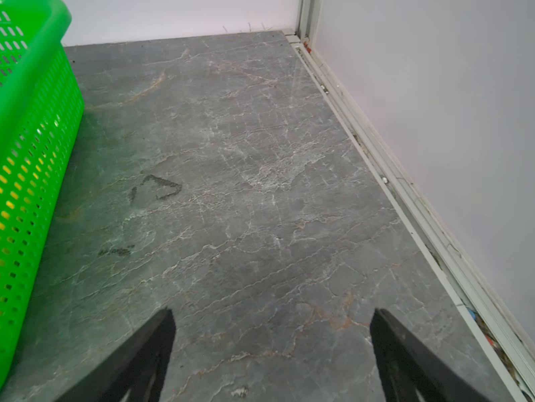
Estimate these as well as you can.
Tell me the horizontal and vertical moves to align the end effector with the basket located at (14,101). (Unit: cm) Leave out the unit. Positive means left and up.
(16.5, 7.1)
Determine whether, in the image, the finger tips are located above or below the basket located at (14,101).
below
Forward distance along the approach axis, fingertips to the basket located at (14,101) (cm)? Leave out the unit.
9.6
